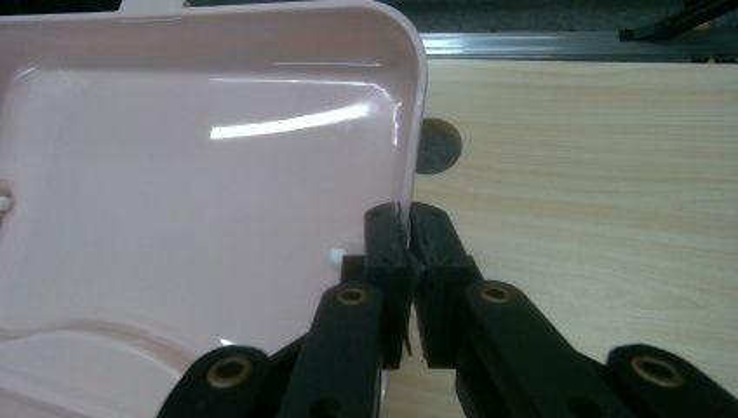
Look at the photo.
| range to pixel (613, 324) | 22.2 centimetres. |
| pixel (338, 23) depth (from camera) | 15.2 centimetres. |
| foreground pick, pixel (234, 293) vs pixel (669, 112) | Pixel (234, 293). |
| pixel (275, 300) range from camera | 16.5 centimetres. |
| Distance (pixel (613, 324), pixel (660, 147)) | 12.7 centimetres. |
